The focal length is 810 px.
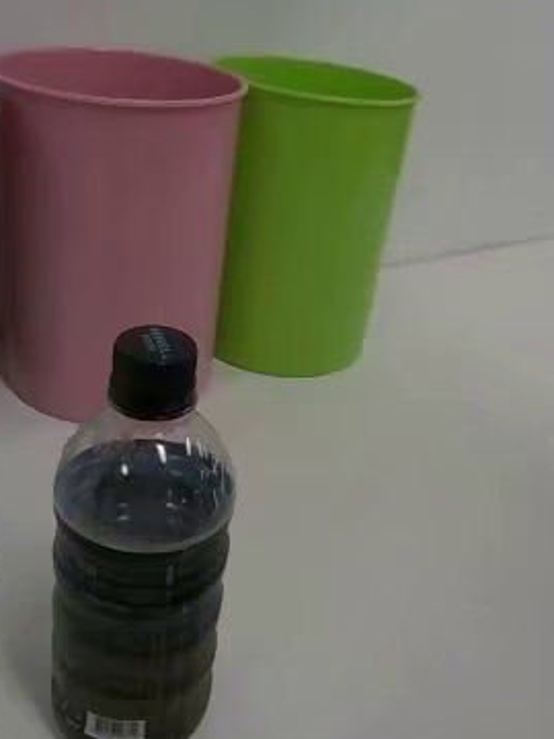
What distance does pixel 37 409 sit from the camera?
1.861 feet

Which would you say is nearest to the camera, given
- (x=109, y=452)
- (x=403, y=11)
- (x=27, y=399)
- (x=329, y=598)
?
(x=109, y=452)

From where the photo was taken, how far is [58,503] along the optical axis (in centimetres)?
29.9

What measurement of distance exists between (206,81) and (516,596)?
0.39 metres

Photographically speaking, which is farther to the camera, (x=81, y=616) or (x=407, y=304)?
(x=407, y=304)

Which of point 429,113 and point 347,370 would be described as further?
point 429,113

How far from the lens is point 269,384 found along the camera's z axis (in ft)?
2.07

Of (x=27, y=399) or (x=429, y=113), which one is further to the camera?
(x=429, y=113)

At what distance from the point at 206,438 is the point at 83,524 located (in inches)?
2.08

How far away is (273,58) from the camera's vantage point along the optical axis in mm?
649

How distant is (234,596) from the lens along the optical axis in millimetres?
439

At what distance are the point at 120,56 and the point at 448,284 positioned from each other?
43.0 centimetres

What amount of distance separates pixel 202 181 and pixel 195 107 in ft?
0.17

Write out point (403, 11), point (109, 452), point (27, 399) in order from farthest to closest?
point (403, 11)
point (27, 399)
point (109, 452)

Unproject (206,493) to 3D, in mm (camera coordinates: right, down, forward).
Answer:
(-26, 45, 297)

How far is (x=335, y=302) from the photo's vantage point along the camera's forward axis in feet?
2.04

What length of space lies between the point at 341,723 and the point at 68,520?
168 mm

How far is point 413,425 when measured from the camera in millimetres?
607

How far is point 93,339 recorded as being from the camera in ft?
1.72

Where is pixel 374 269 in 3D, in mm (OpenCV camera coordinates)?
(78, -80, 640)

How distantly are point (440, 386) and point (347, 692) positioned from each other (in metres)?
0.32

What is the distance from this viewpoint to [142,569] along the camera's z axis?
0.964ft

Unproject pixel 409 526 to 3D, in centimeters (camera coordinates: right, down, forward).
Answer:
(8.2, 9.7, 50.7)
